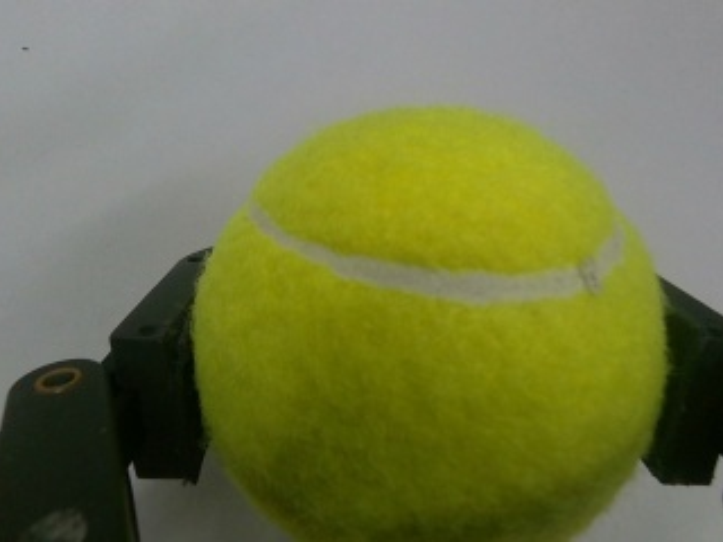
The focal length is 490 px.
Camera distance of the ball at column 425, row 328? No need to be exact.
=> It's roughly 0.04 meters from the lens.
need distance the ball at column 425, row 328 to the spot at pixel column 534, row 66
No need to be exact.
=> That's roughly 0.16 meters.
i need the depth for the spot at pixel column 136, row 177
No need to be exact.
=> 0.13 meters from the camera.
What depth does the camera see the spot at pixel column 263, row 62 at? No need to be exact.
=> Depth: 0.15 meters.
